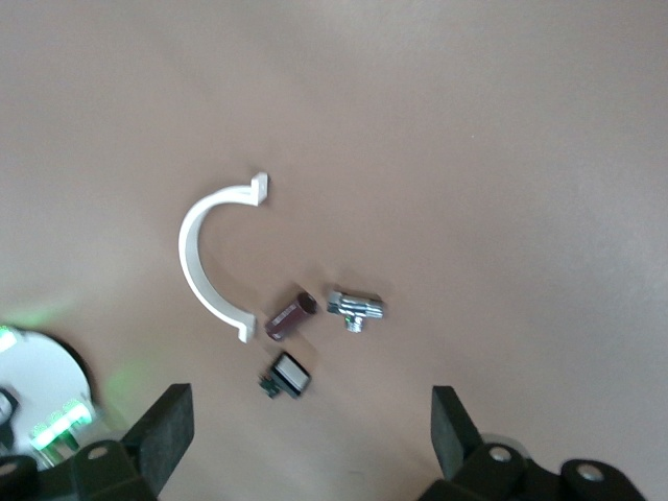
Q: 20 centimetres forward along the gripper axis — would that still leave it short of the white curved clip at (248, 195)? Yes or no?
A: Yes
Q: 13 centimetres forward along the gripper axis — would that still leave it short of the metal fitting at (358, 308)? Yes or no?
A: Yes
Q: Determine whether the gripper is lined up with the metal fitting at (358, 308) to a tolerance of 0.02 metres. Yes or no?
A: No
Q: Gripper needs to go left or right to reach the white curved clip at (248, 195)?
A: Left, no doubt.
